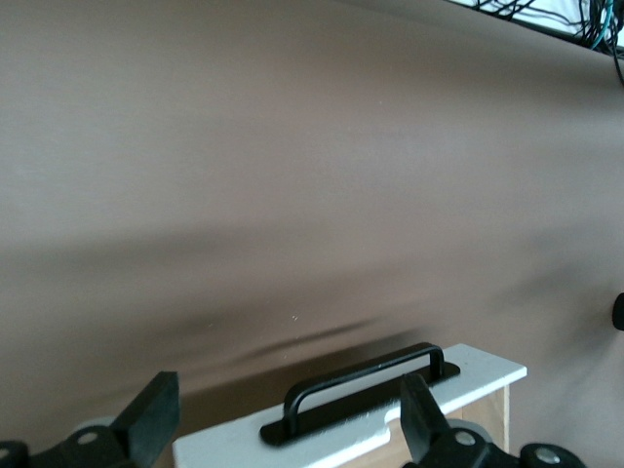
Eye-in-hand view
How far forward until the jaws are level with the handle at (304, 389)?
13.0 cm

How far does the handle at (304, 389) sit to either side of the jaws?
right by 0.2 cm

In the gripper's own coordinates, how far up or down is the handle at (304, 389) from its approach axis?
down by 7.0 cm

